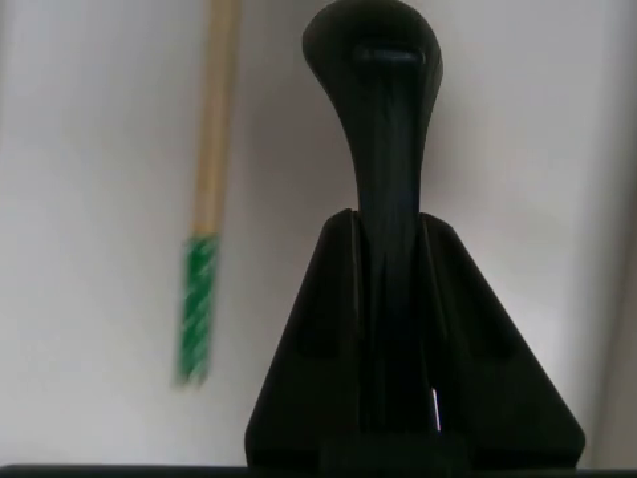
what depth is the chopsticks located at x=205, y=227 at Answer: 23.8 cm
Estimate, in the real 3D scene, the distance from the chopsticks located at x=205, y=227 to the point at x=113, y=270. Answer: 5.0 cm
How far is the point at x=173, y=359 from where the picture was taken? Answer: 23.8 cm
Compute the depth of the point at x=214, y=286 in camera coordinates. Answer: 24.0 cm
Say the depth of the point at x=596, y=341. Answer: 22.1 cm
